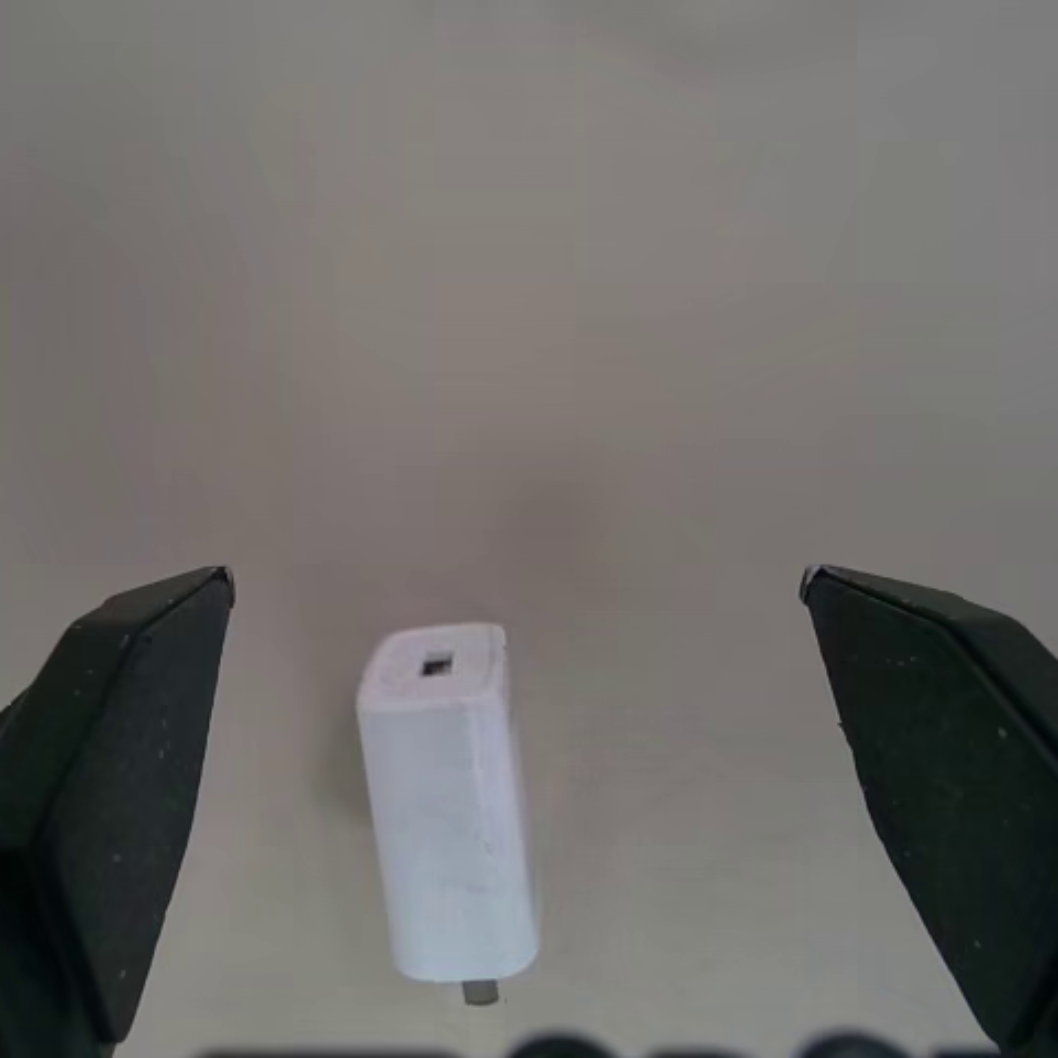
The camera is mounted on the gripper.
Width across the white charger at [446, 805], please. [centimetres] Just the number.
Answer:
2.4
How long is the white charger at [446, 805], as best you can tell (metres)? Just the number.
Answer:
0.060
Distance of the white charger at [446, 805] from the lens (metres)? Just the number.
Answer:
0.143
